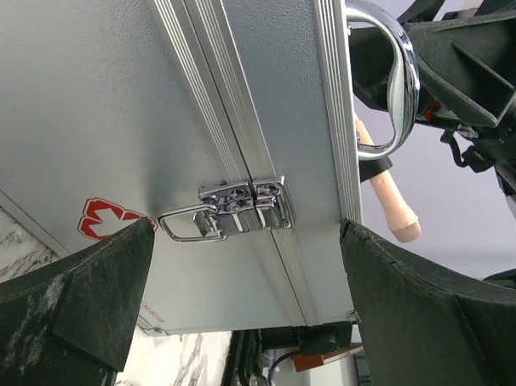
[request] Any closed silver latch in view?
[reply] yes
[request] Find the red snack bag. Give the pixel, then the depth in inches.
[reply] can't see any red snack bag
